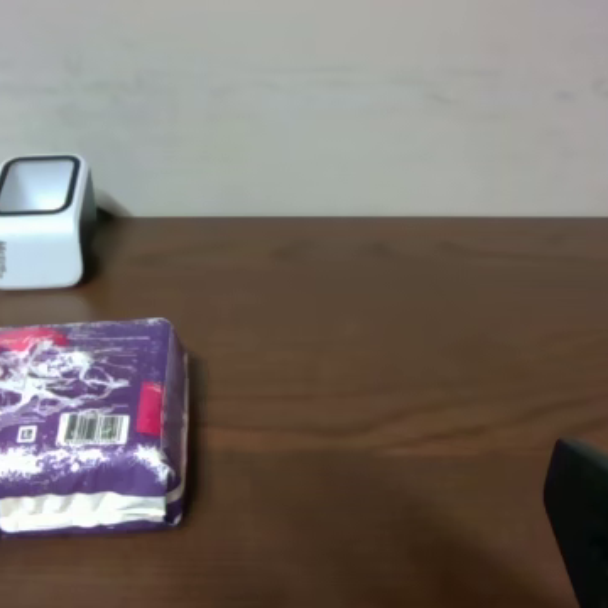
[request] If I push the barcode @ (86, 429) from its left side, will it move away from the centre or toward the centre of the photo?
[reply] toward the centre
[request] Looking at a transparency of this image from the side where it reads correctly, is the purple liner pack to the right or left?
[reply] left
